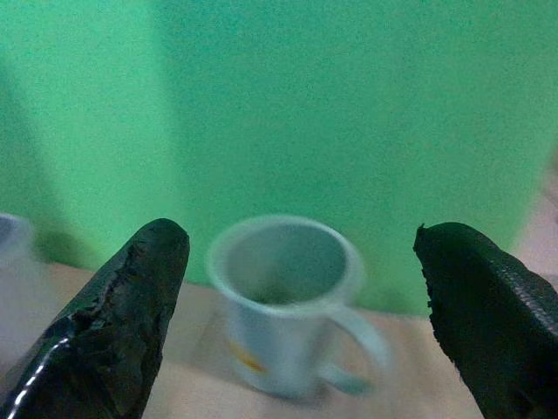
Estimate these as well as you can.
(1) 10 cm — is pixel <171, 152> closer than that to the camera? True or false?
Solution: False.
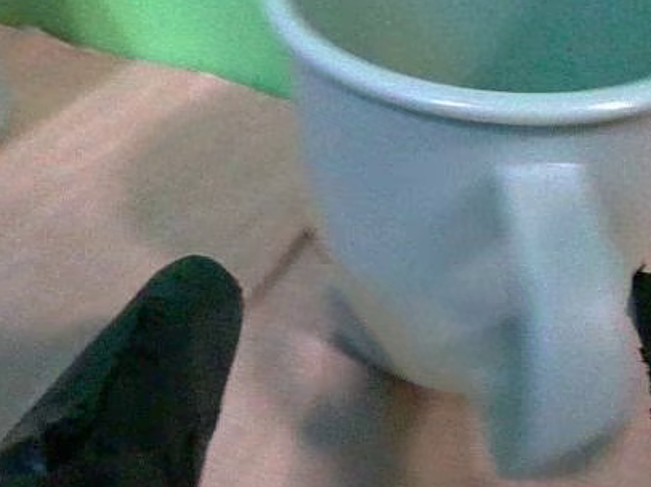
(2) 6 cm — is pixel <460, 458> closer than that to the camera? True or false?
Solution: False.
